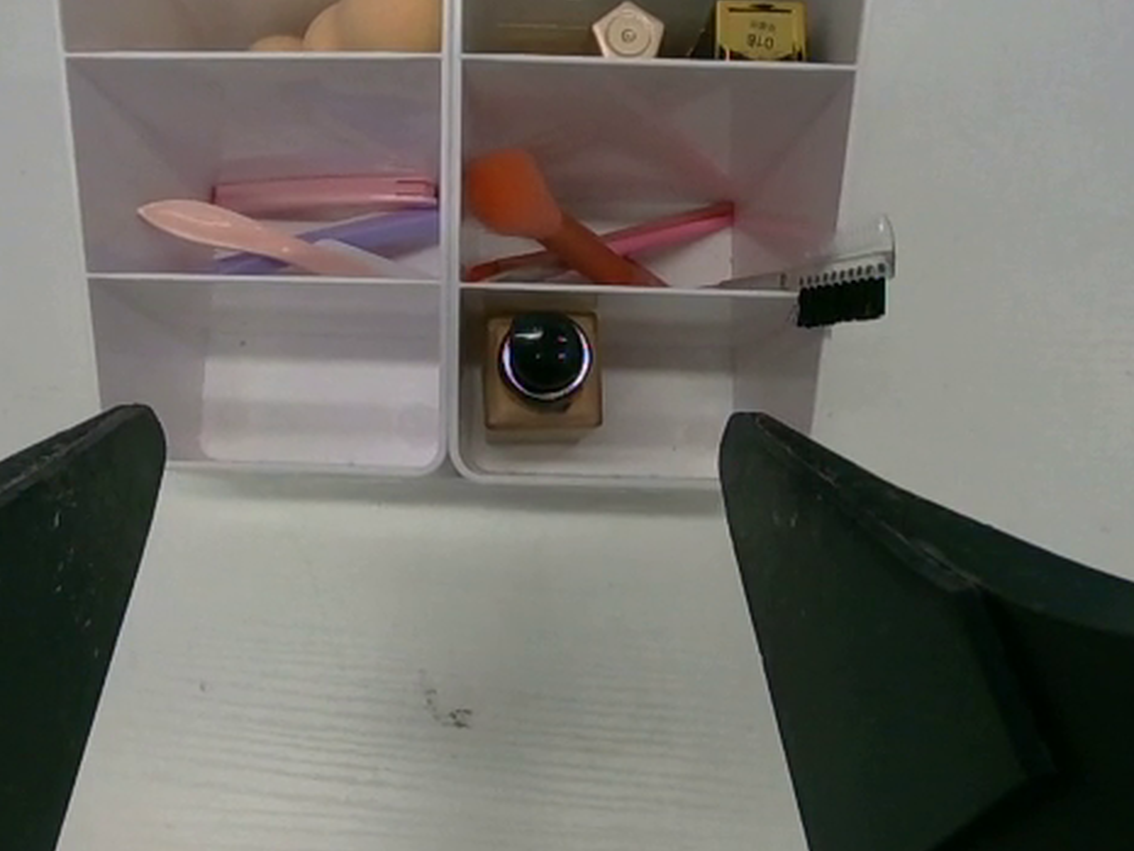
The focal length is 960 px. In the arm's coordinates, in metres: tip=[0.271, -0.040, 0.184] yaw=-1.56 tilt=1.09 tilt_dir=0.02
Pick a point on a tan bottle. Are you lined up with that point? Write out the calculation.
Tan bottle: at (545, 374)
Where the gripper would land if it went straight down: (464, 464)
Offset right in the picture ≈ 0.020 m
Offset up in the picture ≈ 0.021 m
Picture right, in the arm's axes = (cos(yaw), sin(yaw)) = (cos(-1.56), sin(-1.56)) = (0.011, -1.000)
Picture up, in the arm's axes = (-sin(yaw), cos(yaw)) = (1.000, 0.011)
Move = offset right × picture right + offset up × picture up = 0.020 × (0.011, -1.000) + 0.021 × (1.000, 0.011) = (0.021, -0.020) m
Target = tip + move = (0.271, -0.040) + (0.021, -0.020) = (0.292, -0.060) m
Length of the move = √(0.021² + (-0.020)²) = 0.029 m
Lined up (within 0.02 m)? 0.029 ≥ 0.02, so no
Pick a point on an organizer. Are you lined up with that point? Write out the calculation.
Organizer: at (447, 37)
Where the gripper would land if it went straight down: (464, 464)
Offset right in the picture ≈ -0.002 m
Offset up in the picture ≈ 0.095 m
Picture right, in the arm's axes = (cos(yaw), sin(yaw)) = (cos(-1.56), sin(-1.56)) = (0.011, -1.000)
Picture up, in the arm's axes = (-sin(yaw), cos(yaw)) = (1.000, 0.011)
Move = offset right × picture right + offset up × picture up = -0.002 × (0.011, -1.000) + 0.095 × (1.000, 0.011) = (0.095, 0.003) m
Target = tip + move = (0.271, -0.040) + (0.095, 0.003) = (0.366, -0.037) m
Length of the move = √(0.095² + 0.003²) = 0.095 m
Lined up (within 0.02 m)? 0.095 ≥ 0.02, so no
